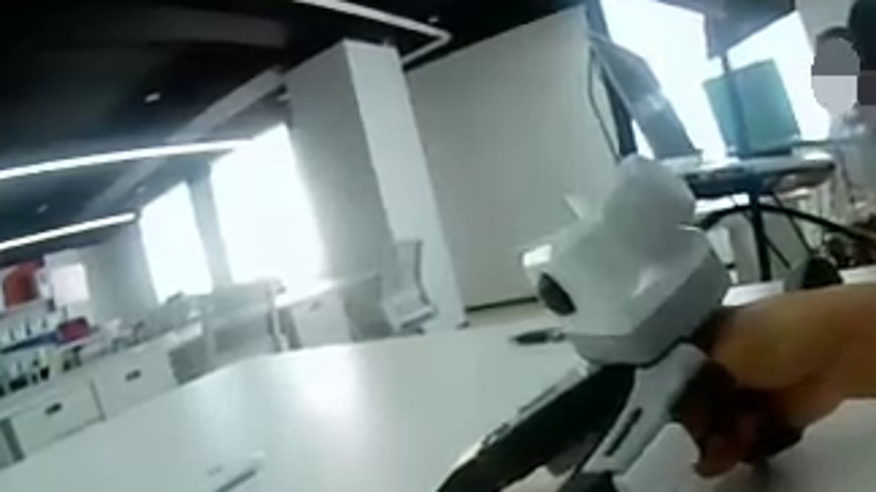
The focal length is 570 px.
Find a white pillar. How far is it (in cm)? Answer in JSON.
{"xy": [352, 123], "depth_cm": 406.6}
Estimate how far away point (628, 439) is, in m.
0.197
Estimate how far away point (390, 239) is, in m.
4.145
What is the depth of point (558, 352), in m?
0.607
